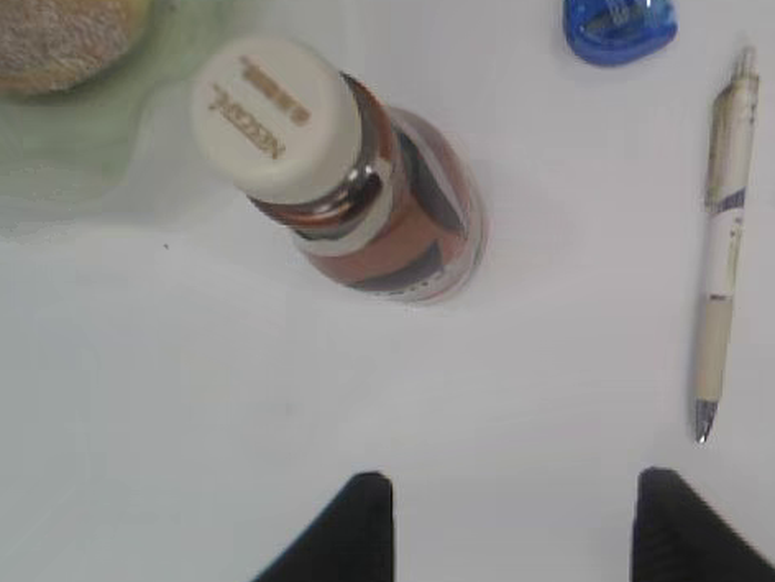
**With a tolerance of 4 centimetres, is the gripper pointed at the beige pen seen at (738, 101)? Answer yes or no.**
no

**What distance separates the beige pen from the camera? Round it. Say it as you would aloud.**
thirty centimetres

